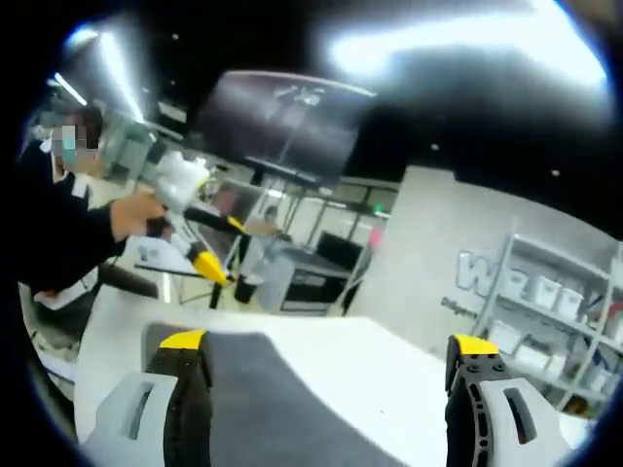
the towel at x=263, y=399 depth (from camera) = 0.29 metres
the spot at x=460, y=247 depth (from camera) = 2.21 metres
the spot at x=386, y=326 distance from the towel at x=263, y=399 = 2.58 metres
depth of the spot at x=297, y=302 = 2.39 metres
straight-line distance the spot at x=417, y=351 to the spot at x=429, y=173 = 2.63 metres
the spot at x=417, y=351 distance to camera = 0.80 metres
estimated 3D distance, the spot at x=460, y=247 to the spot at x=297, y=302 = 2.16 metres
